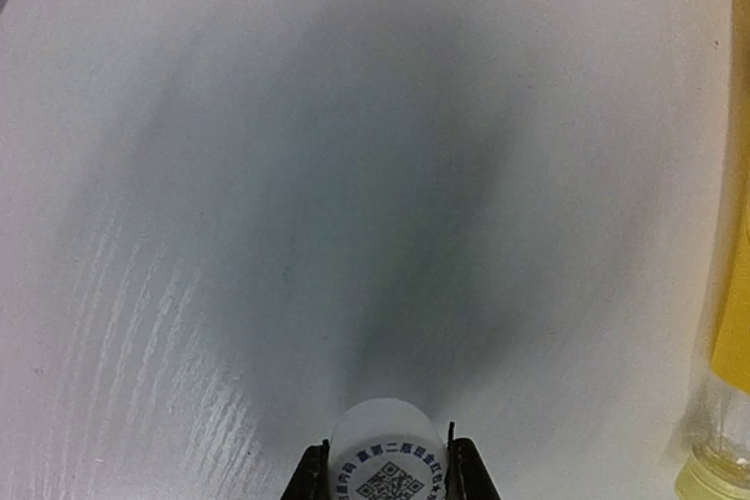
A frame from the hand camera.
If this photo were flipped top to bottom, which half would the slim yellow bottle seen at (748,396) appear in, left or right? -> right
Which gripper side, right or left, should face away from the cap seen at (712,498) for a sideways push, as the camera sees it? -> left
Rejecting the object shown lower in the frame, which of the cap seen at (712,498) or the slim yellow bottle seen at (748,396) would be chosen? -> the slim yellow bottle
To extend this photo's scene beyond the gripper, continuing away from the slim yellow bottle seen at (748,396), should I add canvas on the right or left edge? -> left
